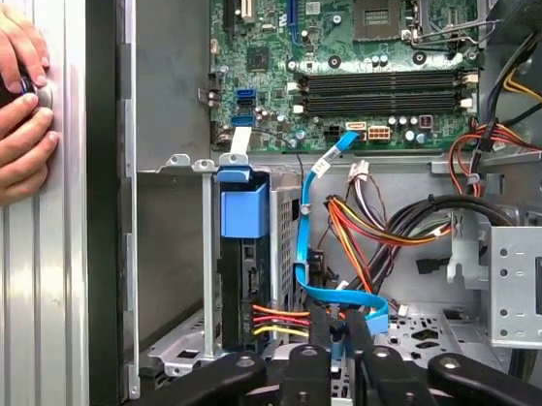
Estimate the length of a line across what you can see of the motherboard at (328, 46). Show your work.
True size ~ 24.3 cm
Opposite edges: (210, 46), (481, 46)
Size in pixels = 481 - 210 = 271 px
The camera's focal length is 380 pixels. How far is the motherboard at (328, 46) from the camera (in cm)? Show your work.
Distance = focal length * true size / size in pixels = 380 * 24.3 / 271 = 34.1 cm
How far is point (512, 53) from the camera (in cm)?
33.2
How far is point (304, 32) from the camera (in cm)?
34.1
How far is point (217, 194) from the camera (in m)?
0.226
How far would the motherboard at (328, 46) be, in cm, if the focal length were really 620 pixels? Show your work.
Distance = focal length * true size / size in pixels = 620 * 24.3 / 271 = 55.6 cm
